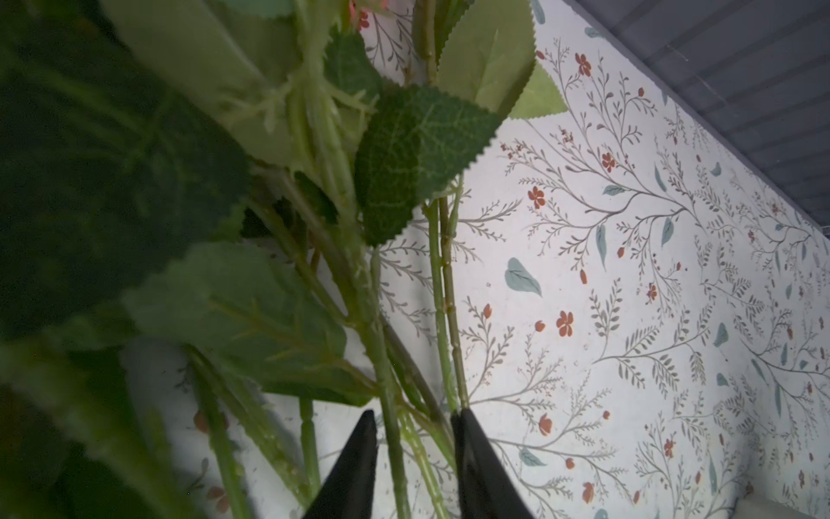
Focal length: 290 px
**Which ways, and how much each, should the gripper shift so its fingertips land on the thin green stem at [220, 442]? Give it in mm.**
71 millimetres left; 17 millimetres down; 8 millimetres forward

